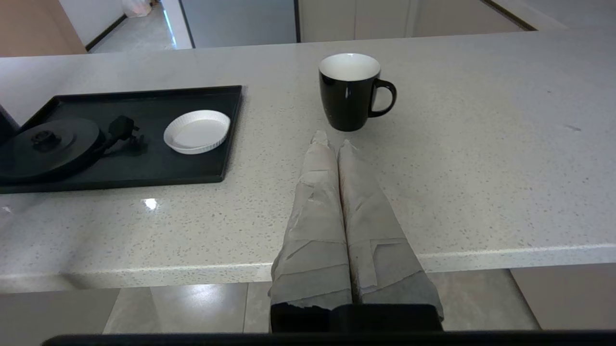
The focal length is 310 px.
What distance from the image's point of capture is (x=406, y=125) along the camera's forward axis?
0.494m

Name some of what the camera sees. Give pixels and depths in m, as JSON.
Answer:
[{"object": "mug", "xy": [353, 92], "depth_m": 0.426}]

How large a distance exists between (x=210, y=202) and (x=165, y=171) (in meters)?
0.095

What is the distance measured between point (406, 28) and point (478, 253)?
1.802m

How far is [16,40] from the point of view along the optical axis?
2.029 metres

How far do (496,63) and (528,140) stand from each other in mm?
251

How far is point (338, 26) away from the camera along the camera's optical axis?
179.2 cm

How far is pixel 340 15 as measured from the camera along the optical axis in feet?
5.740

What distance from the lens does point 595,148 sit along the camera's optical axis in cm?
44.8

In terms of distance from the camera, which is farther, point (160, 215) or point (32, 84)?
point (32, 84)

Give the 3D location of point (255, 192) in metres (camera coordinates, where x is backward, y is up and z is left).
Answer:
(-0.400, -0.022, 0.070)

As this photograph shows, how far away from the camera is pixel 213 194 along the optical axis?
0.400m

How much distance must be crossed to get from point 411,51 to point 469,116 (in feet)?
0.824

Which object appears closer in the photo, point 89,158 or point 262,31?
point 89,158

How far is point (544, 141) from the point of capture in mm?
462

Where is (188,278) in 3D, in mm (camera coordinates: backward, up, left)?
(-344, -113, 135)

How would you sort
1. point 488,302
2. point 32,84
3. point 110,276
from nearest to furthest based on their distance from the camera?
point 110,276 < point 32,84 < point 488,302

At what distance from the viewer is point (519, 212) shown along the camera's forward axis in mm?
374
